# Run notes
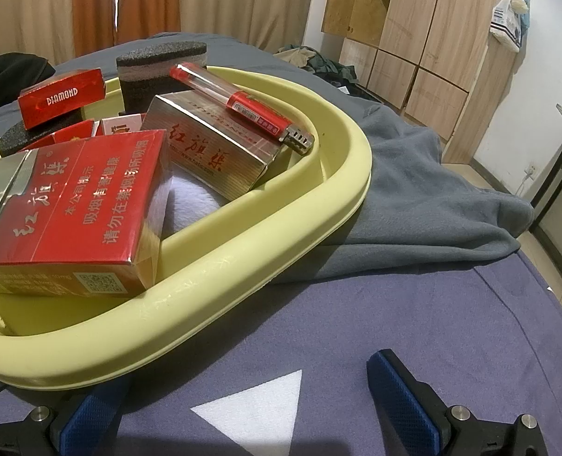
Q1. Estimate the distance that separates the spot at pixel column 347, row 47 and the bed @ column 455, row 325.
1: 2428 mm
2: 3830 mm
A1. 1

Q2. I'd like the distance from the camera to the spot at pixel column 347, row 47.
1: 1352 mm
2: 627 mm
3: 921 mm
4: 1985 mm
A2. 4

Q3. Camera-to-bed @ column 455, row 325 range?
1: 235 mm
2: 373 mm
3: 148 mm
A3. 3

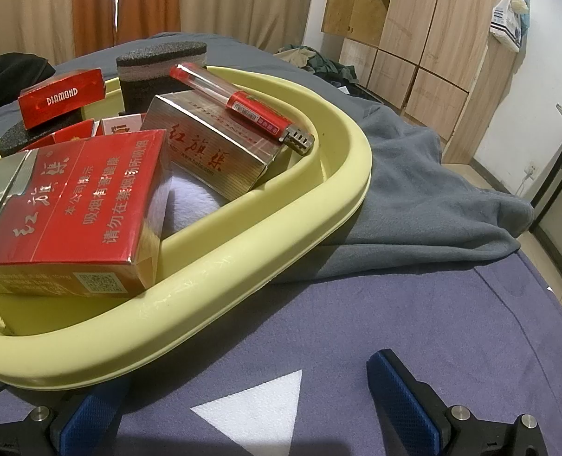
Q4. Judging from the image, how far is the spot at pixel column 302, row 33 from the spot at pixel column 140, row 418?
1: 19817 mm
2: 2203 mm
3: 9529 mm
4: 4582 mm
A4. 2

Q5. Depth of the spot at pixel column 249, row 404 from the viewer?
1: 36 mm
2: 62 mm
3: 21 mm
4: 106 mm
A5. 4

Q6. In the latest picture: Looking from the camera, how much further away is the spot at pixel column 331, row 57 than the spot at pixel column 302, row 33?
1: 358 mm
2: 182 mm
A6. 1

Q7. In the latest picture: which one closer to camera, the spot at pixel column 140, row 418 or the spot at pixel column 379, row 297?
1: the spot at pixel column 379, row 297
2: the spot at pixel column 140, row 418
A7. 2

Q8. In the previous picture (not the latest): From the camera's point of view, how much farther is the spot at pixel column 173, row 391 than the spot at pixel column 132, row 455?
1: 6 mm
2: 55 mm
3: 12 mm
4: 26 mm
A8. 4

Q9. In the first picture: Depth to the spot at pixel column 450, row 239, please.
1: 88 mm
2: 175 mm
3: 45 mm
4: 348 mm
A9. 2

